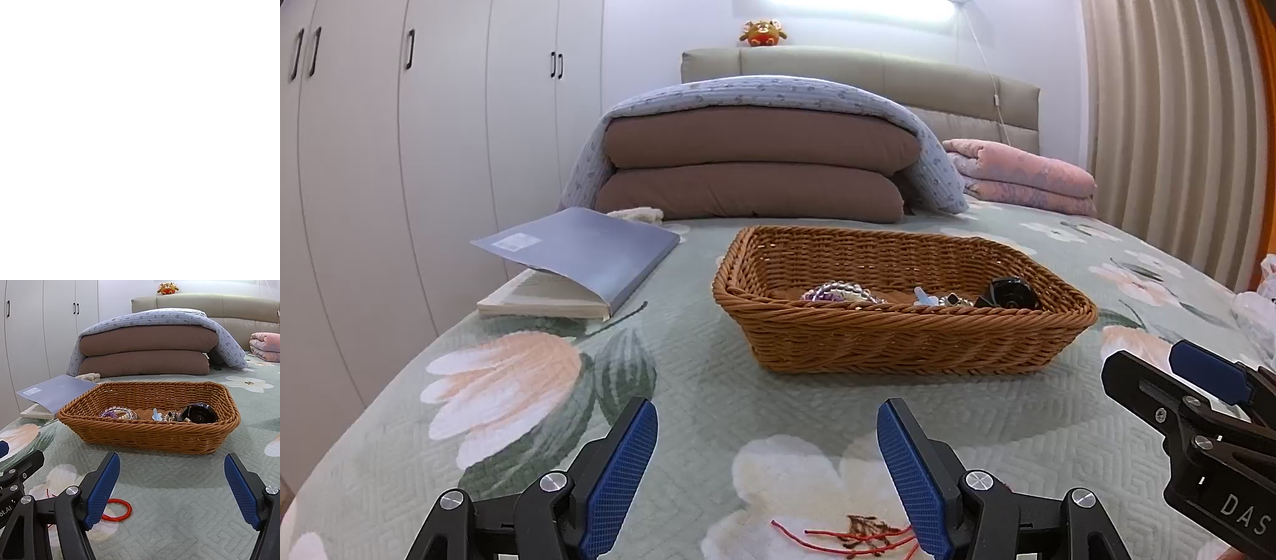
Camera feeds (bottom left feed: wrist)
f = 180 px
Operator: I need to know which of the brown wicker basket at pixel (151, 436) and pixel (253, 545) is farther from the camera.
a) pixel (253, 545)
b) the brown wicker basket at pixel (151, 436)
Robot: b)
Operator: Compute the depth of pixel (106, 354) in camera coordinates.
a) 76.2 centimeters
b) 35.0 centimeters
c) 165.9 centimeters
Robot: a)
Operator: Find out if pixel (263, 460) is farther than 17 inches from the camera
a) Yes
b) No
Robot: b)
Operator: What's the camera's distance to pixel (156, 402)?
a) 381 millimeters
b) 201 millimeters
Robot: a)
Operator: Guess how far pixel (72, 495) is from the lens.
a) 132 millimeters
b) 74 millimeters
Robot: b)
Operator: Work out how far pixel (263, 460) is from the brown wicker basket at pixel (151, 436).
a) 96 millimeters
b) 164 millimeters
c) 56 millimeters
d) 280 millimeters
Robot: b)
